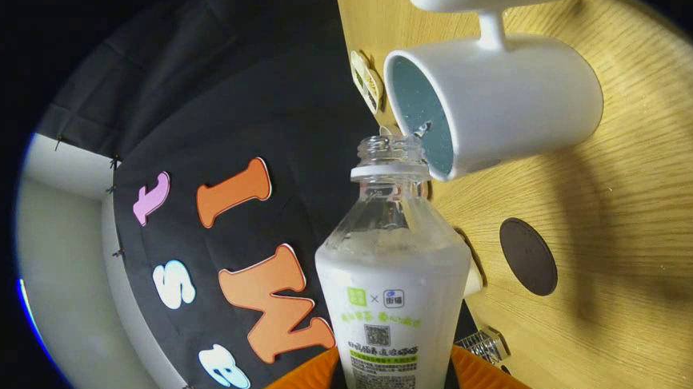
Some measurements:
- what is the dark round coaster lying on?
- the coaster is on the wooden table.
- which is deeper the dark round coaster at (528, 256) or the point at (322, 331)
- The point at (322, 331).
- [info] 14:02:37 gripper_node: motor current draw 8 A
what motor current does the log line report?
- 8 A
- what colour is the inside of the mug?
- teal green
- Quick one: the point at (237, 160) or the point at (361, 372), which is farther out from the camera?
- The point at (237, 160).
- What depth does the camera see the bottle at (393, 292) at, in m?
- Approximately 0.074 meters.
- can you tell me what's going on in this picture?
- a gripper with orange parts is holding a clear bottle with its open mouth at the rim of a mug on a wooden table, with big colourful letters on a black backdrop behind.
